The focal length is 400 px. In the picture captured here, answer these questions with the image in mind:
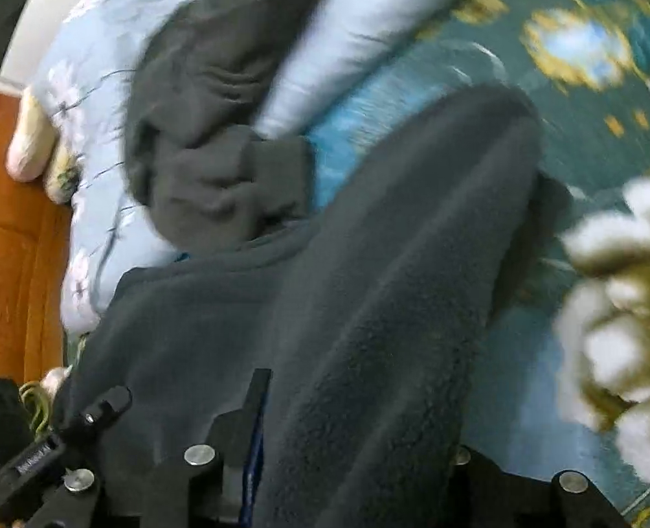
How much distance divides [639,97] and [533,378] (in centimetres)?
18.6

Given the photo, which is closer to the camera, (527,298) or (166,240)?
(527,298)

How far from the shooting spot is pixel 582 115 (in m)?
0.200

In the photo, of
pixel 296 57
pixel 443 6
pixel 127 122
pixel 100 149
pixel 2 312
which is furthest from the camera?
pixel 2 312

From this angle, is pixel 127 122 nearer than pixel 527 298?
No

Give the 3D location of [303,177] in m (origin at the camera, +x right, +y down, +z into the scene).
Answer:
(-0.019, -0.078, 0.353)

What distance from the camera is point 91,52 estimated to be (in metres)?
0.728

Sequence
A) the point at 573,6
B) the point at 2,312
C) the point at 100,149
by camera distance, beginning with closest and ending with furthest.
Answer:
the point at 573,6 < the point at 100,149 < the point at 2,312

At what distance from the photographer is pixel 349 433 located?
76mm

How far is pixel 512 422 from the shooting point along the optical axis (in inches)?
7.67

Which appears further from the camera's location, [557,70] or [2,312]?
[2,312]

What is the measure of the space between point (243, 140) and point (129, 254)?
30.1cm

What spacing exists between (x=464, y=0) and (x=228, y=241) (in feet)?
1.086

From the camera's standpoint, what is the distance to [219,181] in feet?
1.225

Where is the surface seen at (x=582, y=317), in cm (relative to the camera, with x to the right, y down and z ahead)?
(14.0, 2.7, 18.2)

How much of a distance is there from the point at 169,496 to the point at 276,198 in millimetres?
314

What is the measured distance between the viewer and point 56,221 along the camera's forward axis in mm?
1086

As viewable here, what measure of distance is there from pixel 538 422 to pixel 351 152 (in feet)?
0.840

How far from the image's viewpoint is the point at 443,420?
0.073 meters

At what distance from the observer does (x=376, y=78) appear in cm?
33.5

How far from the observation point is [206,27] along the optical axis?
0.340 m

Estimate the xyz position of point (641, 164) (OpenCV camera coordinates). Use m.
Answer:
(0.182, -0.059, 0.170)

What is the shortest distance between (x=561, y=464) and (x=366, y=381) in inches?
6.64
